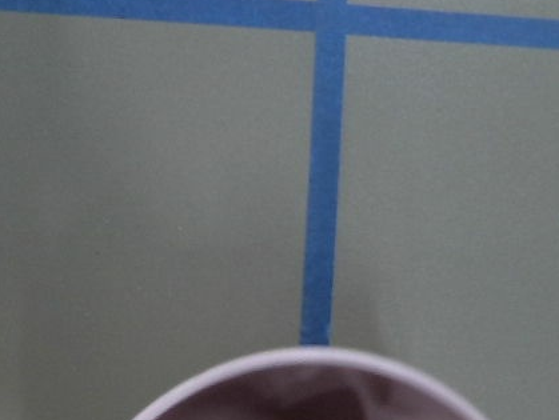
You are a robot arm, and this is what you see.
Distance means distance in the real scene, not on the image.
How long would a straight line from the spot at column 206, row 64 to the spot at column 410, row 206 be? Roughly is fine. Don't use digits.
eight centimetres

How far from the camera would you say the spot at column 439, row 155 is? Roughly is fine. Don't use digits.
twenty-one centimetres

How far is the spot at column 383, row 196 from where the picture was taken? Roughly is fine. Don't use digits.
twenty-one centimetres

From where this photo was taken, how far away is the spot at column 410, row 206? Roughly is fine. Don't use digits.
twenty-one centimetres

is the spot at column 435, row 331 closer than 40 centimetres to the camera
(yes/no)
yes

